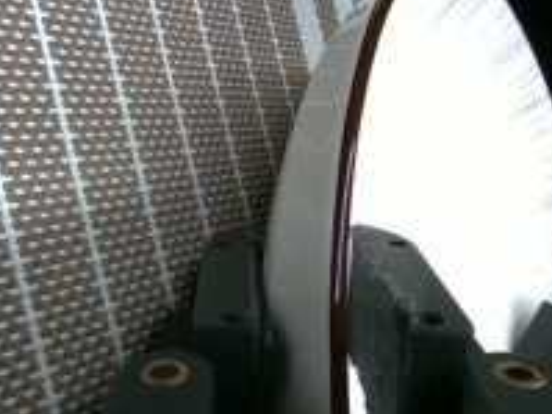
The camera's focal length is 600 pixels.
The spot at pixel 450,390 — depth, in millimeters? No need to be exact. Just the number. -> 71
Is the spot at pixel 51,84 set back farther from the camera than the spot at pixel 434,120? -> No.
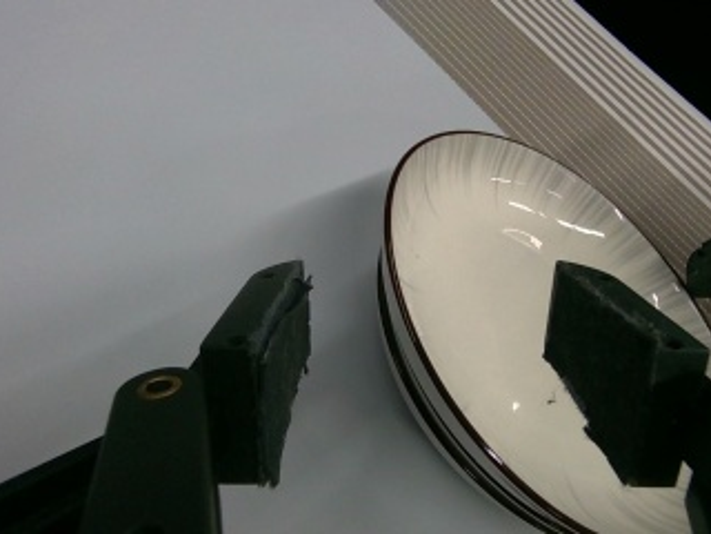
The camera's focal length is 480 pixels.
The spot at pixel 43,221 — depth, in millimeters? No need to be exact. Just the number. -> 188
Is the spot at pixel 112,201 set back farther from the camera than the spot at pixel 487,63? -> No.
